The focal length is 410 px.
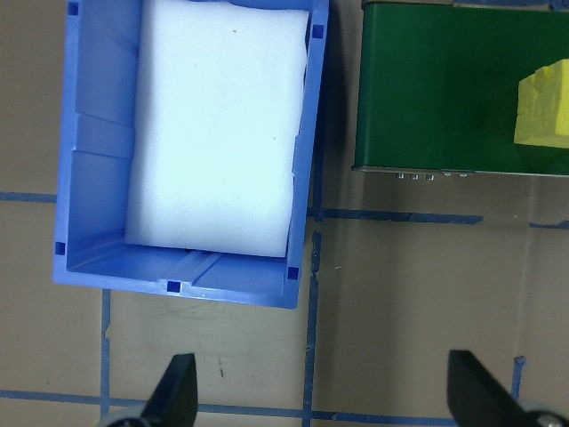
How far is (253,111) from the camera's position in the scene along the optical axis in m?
0.42

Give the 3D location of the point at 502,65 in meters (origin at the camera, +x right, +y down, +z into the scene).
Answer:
(0.196, -0.136, 0.375)

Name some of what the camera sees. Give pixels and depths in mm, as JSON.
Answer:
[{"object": "yellow block", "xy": [544, 107], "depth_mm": 329}]

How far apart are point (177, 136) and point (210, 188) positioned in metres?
0.06

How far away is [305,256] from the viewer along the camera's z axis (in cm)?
46.7

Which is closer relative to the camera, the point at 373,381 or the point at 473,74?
the point at 473,74

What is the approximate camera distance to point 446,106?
1.246 ft

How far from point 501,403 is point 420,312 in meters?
0.38

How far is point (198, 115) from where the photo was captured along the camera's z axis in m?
0.42

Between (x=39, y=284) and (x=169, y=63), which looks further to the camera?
(x=39, y=284)

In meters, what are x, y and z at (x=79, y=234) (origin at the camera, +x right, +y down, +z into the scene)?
(-0.179, 0.018, 0.354)

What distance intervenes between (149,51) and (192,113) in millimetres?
76

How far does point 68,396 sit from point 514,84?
23.33 inches

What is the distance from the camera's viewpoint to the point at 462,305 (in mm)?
465

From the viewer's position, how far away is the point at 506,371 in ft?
1.54

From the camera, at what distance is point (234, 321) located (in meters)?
0.48

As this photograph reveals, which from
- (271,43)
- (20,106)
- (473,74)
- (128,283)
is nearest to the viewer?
(128,283)

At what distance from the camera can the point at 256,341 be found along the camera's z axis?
478 mm
